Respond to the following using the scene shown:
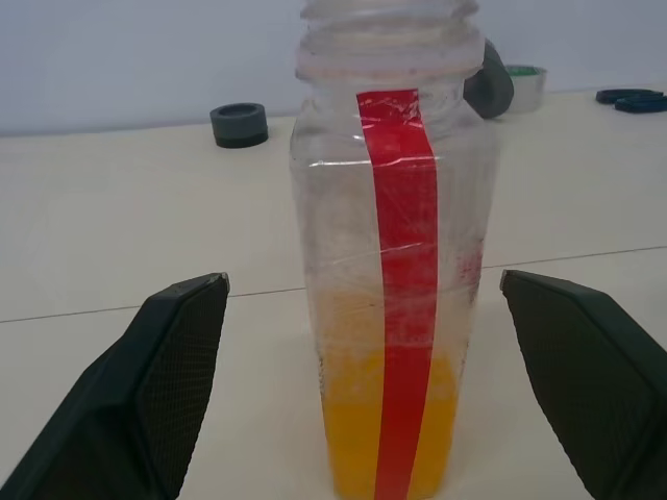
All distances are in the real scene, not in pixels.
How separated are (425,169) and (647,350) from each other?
47 mm

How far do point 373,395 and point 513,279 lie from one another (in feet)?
0.15

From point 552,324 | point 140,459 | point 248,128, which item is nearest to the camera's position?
point 140,459

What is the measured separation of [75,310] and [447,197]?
24.0 centimetres

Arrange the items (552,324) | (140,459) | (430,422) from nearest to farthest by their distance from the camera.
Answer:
(140,459) → (552,324) → (430,422)

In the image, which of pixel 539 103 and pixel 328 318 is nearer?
pixel 328 318

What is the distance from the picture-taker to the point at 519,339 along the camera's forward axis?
98 mm

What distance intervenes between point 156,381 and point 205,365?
0.84 inches

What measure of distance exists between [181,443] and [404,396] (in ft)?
0.20

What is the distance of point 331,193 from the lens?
0.08 m

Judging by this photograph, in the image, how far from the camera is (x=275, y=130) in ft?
1.60

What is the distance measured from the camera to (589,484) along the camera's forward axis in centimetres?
6.9

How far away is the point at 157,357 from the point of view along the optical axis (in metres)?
0.06

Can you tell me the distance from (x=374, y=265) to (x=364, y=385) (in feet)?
0.13

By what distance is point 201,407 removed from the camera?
0.08 meters

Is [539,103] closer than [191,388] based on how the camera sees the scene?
No

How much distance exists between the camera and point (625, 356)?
2.46 inches

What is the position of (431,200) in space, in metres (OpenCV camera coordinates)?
(0.019, -0.010, 0.081)

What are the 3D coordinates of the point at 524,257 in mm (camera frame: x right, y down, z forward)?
(117, 3, 255)

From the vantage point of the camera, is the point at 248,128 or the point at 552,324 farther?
the point at 248,128

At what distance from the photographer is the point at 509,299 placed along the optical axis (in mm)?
102

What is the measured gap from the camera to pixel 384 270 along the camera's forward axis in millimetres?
89

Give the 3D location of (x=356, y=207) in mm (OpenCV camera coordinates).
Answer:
(4, -9, 82)
